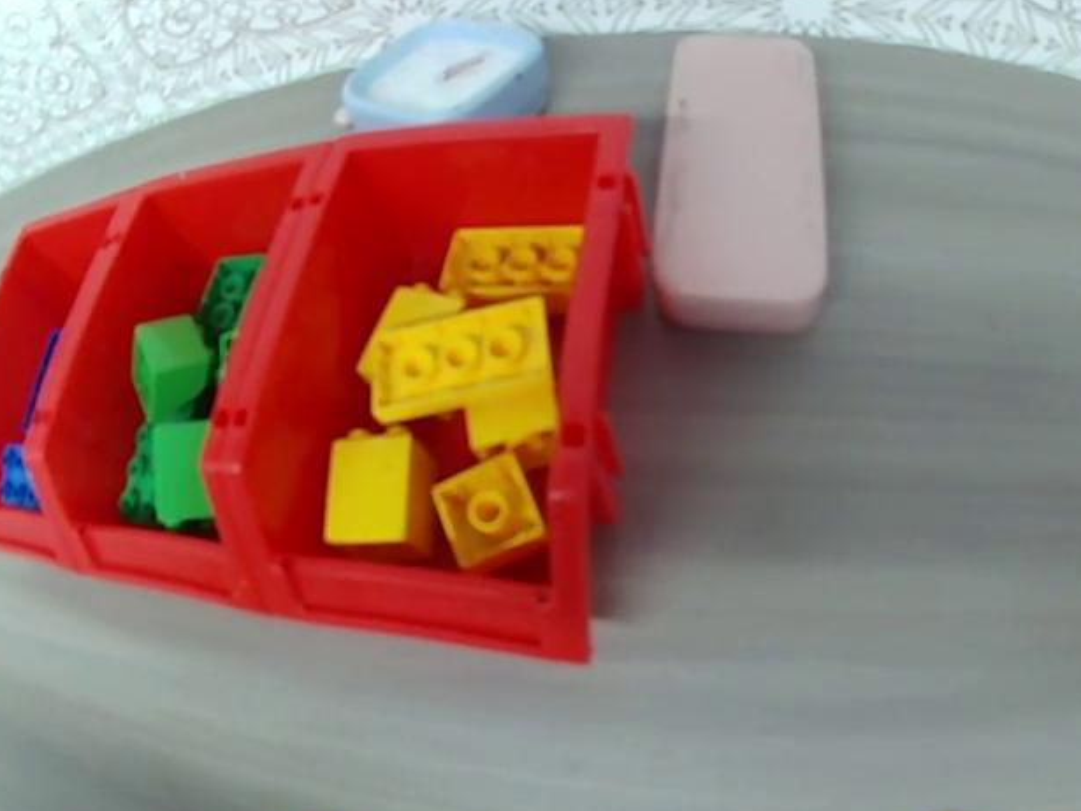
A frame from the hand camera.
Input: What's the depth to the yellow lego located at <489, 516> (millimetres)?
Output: 256 millimetres
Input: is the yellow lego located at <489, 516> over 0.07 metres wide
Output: no
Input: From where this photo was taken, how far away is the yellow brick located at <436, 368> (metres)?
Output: 0.244 metres
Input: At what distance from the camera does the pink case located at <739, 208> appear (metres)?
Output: 0.272 metres
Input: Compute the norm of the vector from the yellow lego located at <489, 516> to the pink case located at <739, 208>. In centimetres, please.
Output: 15.2 centimetres
